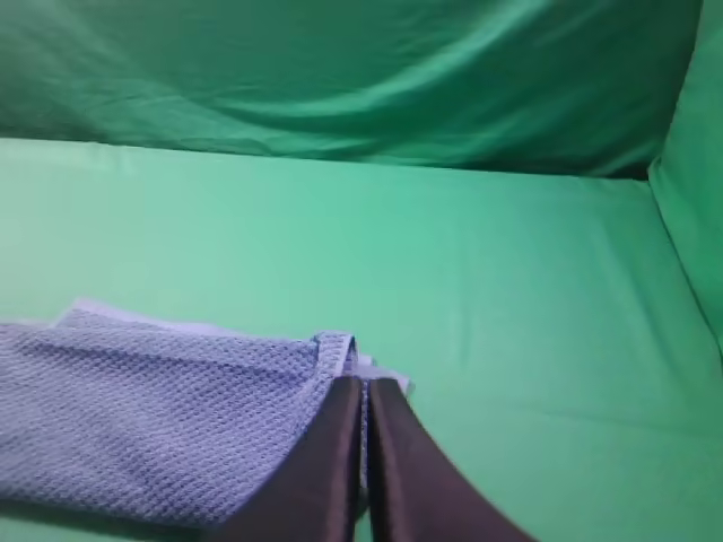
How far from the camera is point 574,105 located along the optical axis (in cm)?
71.0

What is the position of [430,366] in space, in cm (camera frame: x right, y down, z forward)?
(7.0, 11.1, 56.0)

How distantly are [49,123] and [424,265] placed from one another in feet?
2.221

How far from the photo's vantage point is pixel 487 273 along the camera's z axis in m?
0.639

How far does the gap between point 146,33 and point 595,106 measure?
0.604 meters

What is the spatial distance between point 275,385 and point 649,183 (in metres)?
0.536

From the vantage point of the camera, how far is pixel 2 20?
79.5 centimetres

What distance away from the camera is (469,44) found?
0.683m

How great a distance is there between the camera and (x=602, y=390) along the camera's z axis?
52.9cm

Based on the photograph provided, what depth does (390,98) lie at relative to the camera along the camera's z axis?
2.490ft

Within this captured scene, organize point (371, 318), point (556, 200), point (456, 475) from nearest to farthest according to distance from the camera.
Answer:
point (456, 475) → point (371, 318) → point (556, 200)

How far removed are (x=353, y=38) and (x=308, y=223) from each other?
0.242m

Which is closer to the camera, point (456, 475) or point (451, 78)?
point (456, 475)

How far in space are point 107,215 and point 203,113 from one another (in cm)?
20.8

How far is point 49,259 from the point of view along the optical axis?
713 mm

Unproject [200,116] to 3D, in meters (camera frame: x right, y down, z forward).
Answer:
(-0.244, -0.212, 0.848)

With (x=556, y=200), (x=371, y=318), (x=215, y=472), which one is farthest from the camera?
(x=556, y=200)

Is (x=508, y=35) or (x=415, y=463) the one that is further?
(x=508, y=35)

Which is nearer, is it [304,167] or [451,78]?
[451,78]

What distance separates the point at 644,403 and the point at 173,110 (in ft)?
2.401

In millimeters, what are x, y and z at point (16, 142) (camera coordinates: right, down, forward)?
(-558, -184, 908)

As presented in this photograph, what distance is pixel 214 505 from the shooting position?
451 mm

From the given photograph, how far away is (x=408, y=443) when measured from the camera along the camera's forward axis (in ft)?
0.290
